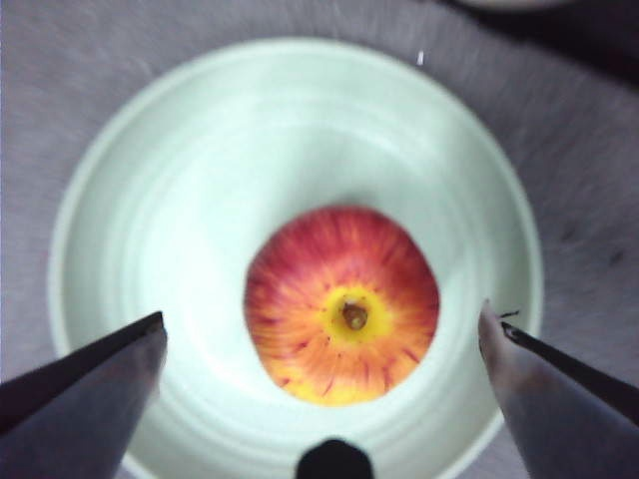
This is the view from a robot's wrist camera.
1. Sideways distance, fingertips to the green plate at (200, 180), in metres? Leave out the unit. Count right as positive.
-0.059
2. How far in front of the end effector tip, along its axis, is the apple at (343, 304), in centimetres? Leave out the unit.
1.2
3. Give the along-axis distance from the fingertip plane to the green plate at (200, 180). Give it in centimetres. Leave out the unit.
9.0
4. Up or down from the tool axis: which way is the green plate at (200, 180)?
up
